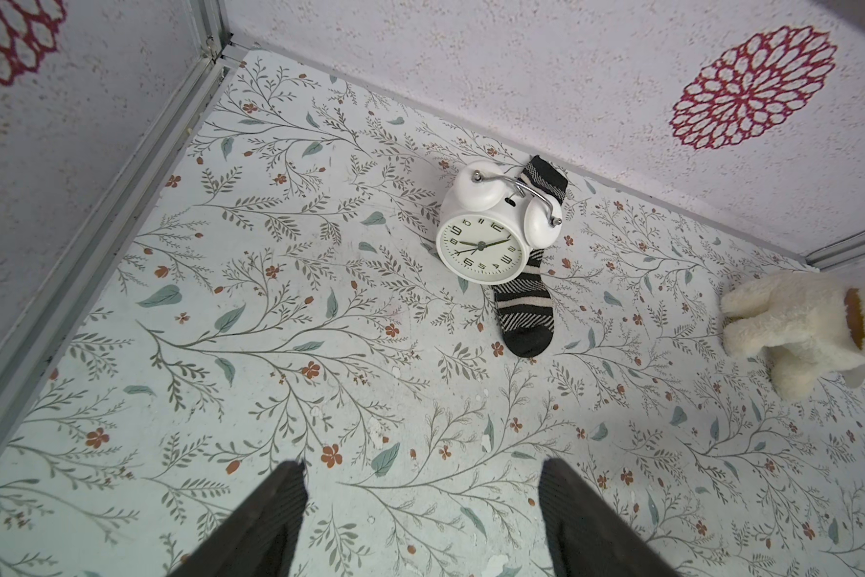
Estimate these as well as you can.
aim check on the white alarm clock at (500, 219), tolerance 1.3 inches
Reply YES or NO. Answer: NO
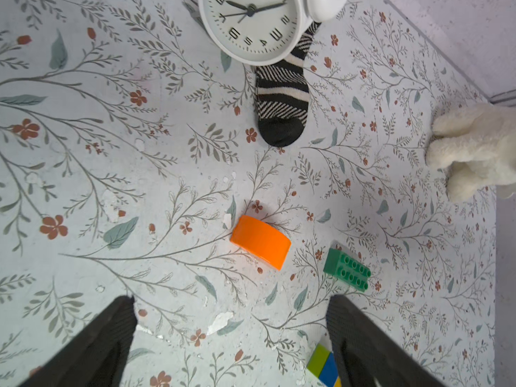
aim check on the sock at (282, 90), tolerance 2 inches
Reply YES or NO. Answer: NO
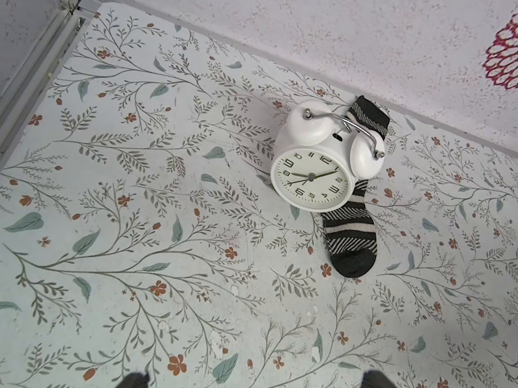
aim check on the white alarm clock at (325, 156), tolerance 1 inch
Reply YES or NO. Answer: NO
